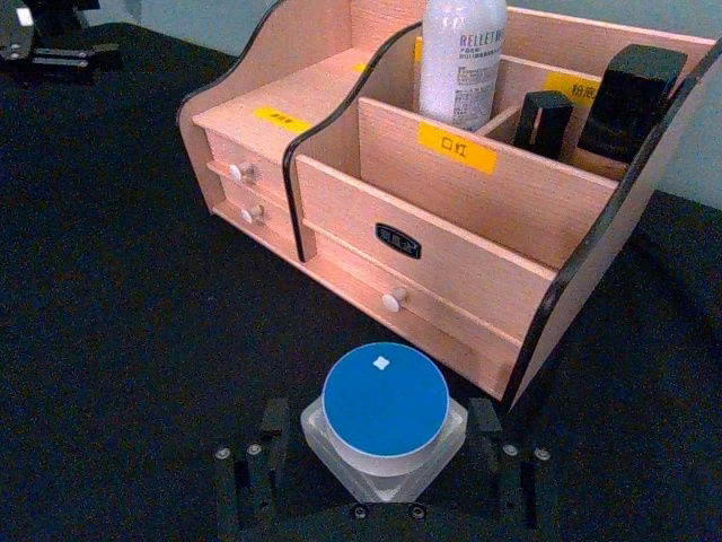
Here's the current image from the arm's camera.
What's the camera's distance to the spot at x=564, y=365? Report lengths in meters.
0.251 meters
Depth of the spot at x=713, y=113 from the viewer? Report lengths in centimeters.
32.6 centimeters
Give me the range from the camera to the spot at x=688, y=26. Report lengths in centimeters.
30.7 centimeters
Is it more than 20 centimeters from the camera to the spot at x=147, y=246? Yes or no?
yes
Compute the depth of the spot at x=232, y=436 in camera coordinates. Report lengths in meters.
0.236 meters
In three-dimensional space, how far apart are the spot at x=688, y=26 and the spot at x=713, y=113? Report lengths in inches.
2.6 inches
